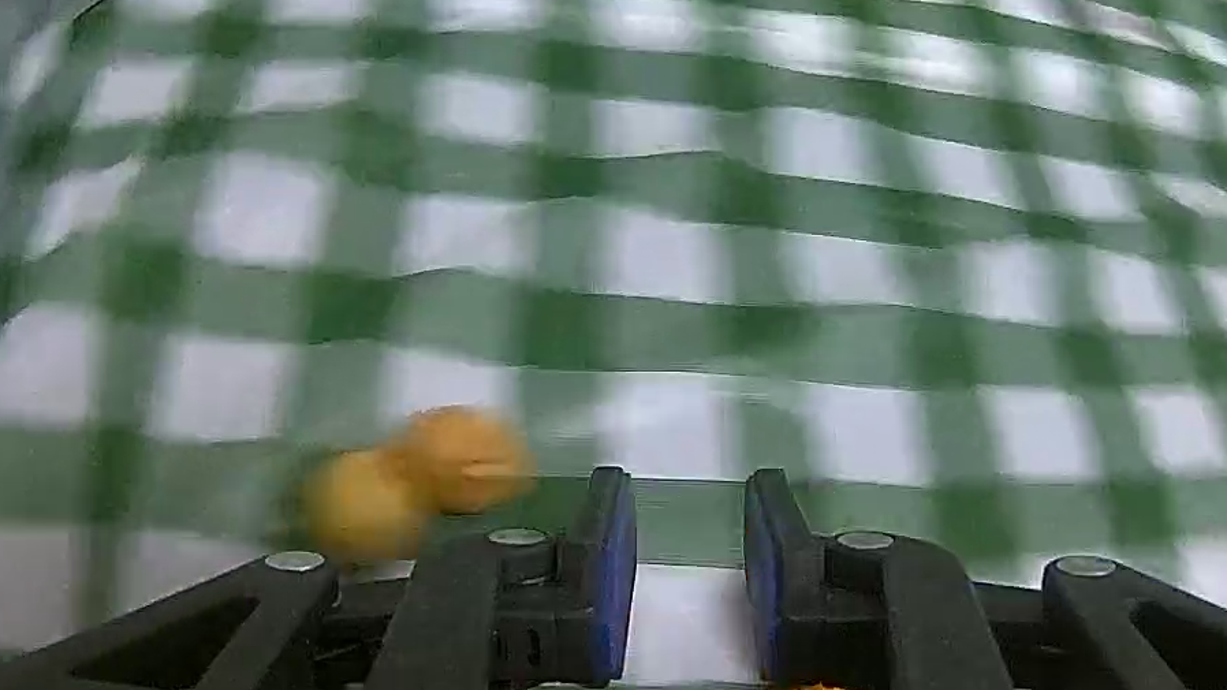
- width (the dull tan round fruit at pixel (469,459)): 0.027 m
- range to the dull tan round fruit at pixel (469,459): 0.230 m
